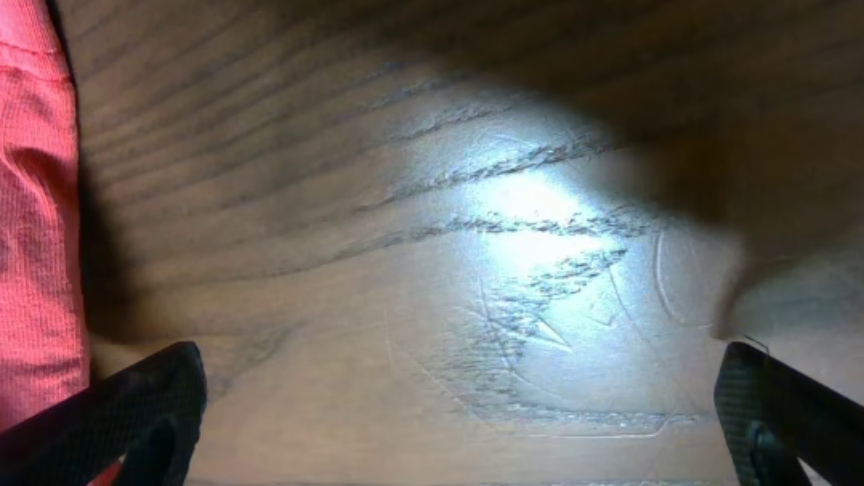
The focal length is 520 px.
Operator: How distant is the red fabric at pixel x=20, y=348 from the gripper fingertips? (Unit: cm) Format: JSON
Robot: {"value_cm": 10.1}
